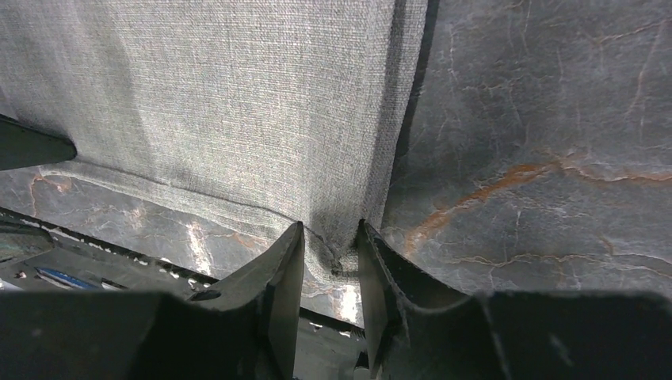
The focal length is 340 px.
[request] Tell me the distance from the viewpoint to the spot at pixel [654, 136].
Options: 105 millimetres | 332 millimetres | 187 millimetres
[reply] 105 millimetres
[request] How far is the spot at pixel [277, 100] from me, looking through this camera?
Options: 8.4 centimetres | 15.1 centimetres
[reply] 15.1 centimetres
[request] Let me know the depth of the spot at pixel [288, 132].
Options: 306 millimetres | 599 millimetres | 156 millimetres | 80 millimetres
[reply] 156 millimetres
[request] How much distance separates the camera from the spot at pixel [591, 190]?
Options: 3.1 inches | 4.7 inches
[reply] 4.7 inches
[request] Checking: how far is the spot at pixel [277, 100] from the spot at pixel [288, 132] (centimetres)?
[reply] 1.5 centimetres
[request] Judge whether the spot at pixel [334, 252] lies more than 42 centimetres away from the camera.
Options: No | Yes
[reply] No
